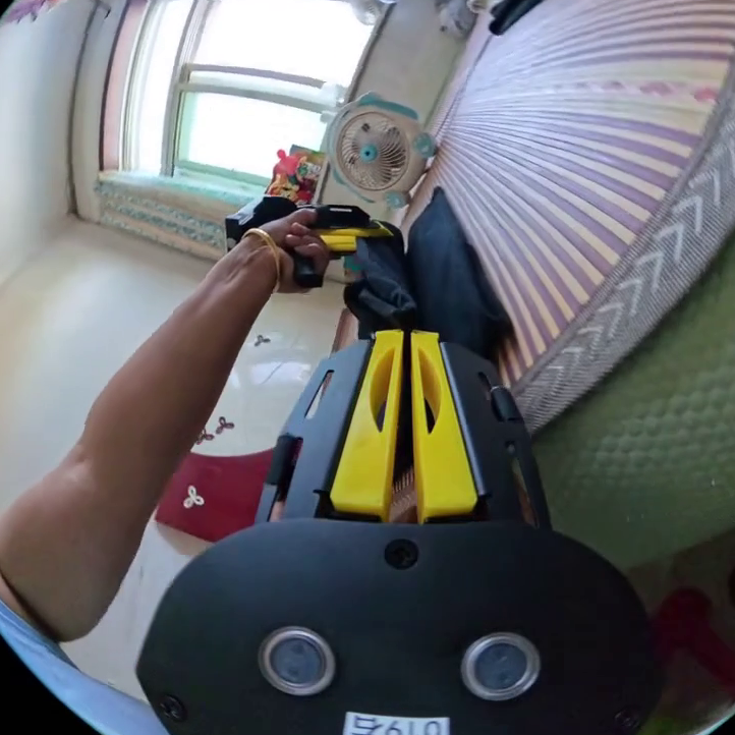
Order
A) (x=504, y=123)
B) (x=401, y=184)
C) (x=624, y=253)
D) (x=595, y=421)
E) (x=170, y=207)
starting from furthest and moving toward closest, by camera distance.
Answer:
(x=170, y=207) > (x=401, y=184) > (x=504, y=123) > (x=595, y=421) > (x=624, y=253)

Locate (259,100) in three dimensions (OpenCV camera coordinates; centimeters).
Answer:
(-124.3, -266.6, 204.5)

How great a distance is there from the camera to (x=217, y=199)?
2.50 m

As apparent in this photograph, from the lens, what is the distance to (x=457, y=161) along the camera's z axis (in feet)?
1.78

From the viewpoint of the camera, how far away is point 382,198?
1125 mm

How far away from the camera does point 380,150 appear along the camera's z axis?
98.7cm

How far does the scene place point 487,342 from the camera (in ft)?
0.94

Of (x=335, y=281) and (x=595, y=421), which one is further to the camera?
(x=335, y=281)

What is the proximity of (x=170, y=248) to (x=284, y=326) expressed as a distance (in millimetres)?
2001

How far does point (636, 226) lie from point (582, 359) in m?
0.10

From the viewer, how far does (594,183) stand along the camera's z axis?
149mm

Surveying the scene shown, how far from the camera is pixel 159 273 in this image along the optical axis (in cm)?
272.0

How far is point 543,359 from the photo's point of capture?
20.3 cm

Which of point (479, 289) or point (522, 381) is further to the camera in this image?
point (479, 289)

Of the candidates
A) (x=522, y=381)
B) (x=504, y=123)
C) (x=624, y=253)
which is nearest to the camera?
(x=624, y=253)

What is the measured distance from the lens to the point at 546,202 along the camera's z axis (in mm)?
212

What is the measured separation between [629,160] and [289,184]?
319.0cm

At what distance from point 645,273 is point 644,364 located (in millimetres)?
55

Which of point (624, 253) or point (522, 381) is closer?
point (624, 253)

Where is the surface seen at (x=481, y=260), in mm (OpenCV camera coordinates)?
(151, -142, 345)

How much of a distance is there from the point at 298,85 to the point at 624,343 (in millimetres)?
3379

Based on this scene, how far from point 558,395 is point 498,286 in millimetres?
156

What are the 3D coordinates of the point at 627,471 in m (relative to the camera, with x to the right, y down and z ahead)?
(0.170, 0.077, 0.136)
